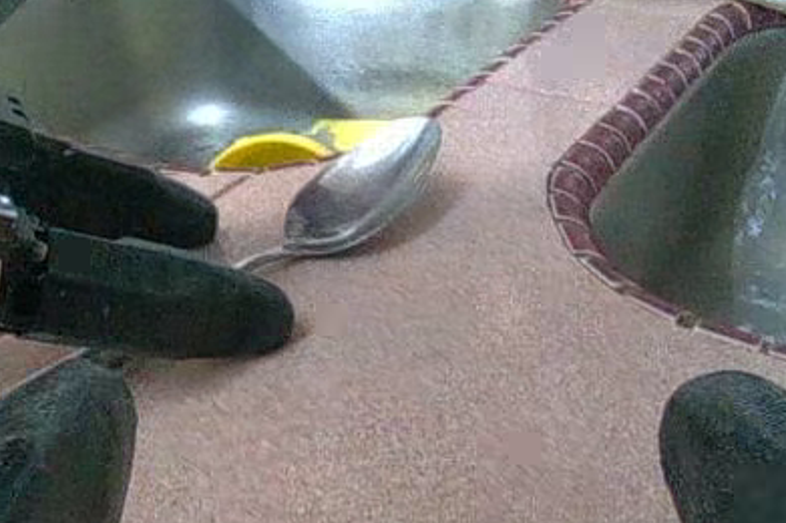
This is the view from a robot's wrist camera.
Q: Depth estimate for the spoon, please. No need to be exact. Say it as you would aloud.
A: Two hundred sixty millimetres
Q: Figure out the length of the spoon. No need to be exact. Say it as you would aloud.
A: Seventy-one millimetres
